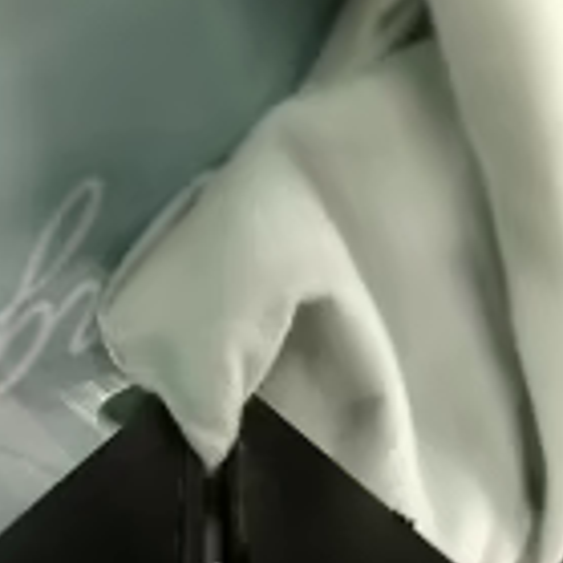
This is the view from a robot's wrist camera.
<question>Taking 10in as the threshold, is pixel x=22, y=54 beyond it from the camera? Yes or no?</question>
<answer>No</answer>
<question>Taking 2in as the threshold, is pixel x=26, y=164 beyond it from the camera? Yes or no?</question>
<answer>Yes</answer>
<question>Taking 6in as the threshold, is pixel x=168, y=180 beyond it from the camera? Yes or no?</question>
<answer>Yes</answer>
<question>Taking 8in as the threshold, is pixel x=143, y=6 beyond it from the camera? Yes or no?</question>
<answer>No</answer>
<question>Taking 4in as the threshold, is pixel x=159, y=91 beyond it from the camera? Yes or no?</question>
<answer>Yes</answer>
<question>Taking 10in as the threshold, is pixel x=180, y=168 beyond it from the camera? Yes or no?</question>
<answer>No</answer>
